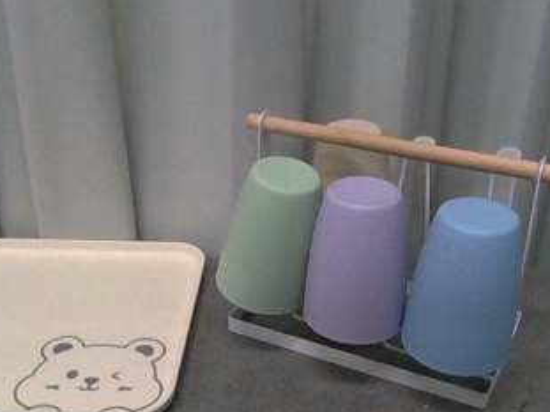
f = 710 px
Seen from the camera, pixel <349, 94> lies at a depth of 68.8 cm.
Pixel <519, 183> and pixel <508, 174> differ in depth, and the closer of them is pixel <508, 174>.
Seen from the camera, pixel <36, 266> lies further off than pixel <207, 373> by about 14.7 cm.
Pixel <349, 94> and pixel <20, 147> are 32.7 cm apart.
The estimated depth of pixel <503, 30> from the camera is 66.3 cm.
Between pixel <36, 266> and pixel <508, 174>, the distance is 46.5 cm.
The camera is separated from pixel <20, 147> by 70.3 cm.
